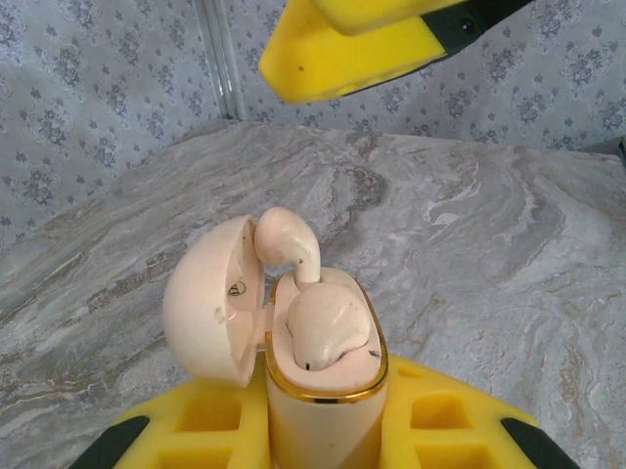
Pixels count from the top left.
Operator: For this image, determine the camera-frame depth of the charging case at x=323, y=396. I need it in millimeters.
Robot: 61
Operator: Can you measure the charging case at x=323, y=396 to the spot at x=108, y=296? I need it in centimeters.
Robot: 39.1
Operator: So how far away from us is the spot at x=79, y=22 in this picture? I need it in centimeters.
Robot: 53.8
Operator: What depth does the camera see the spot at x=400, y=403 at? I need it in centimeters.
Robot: 7.0
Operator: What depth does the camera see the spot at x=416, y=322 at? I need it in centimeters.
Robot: 33.7
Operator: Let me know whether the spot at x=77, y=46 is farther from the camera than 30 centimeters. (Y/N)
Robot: Y
